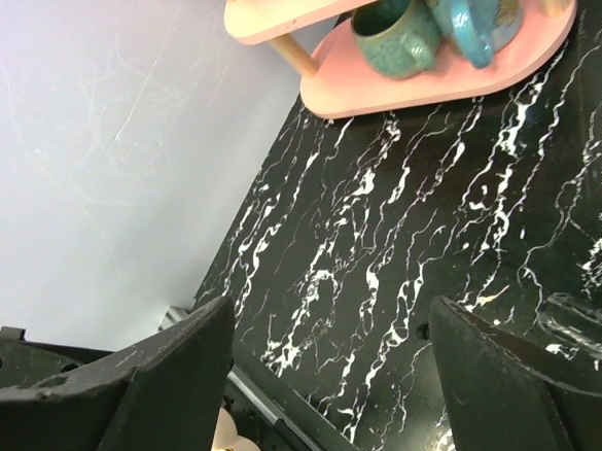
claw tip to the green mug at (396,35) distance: 41.9 cm
